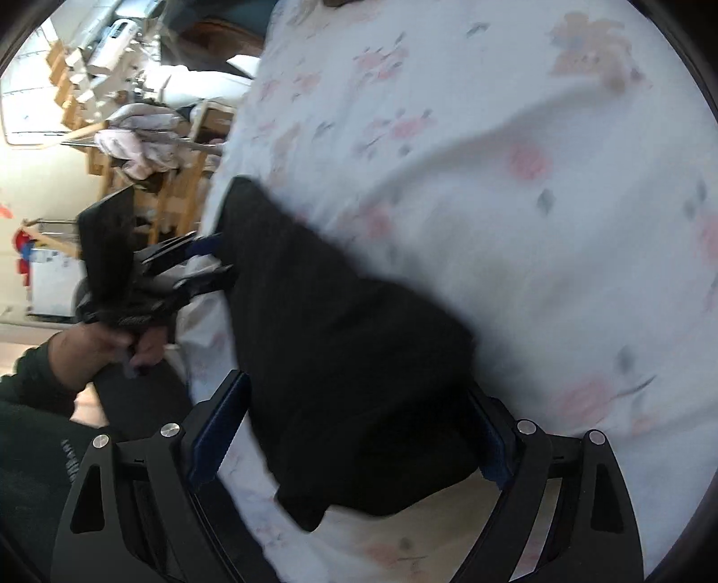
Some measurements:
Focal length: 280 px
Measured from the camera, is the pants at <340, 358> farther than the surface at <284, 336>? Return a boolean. False
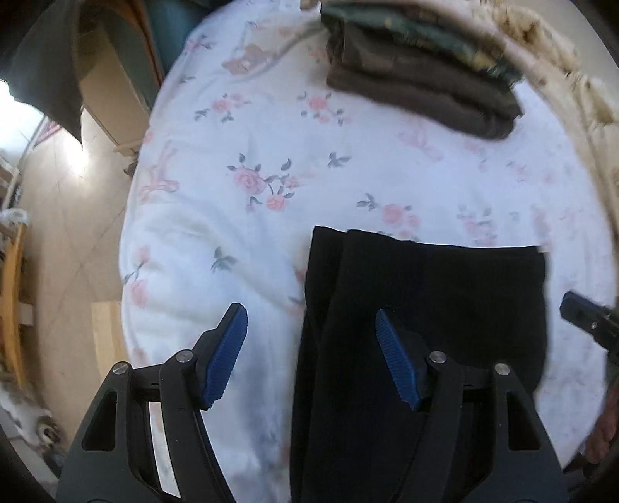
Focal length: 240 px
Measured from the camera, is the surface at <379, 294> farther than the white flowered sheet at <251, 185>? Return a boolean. False
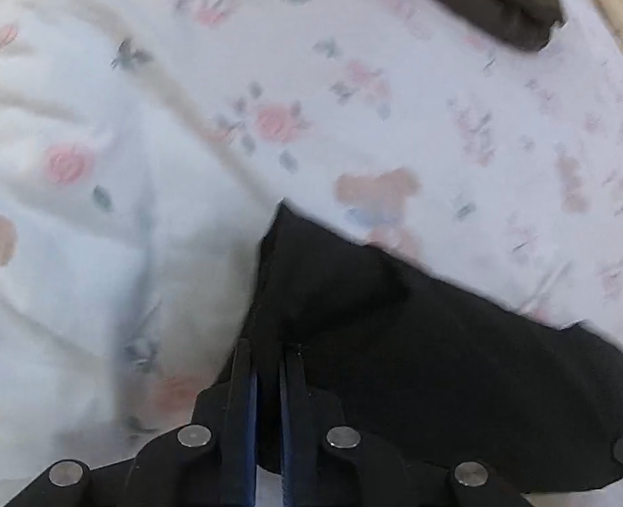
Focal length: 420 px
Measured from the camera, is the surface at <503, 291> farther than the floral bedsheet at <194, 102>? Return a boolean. True
